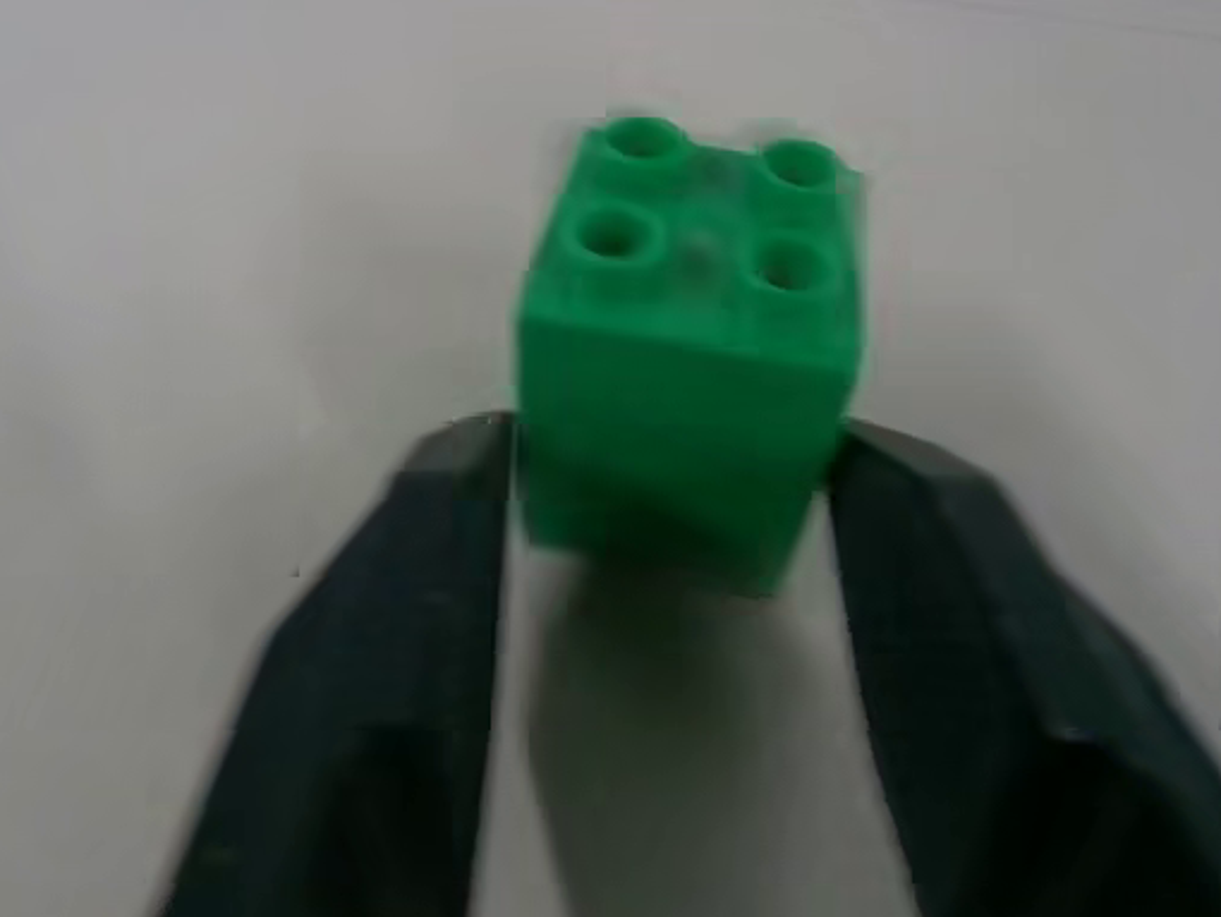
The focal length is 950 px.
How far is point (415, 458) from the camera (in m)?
0.084
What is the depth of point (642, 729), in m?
0.093
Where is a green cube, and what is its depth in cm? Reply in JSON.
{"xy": [693, 283], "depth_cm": 9.1}
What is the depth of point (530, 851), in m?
0.086
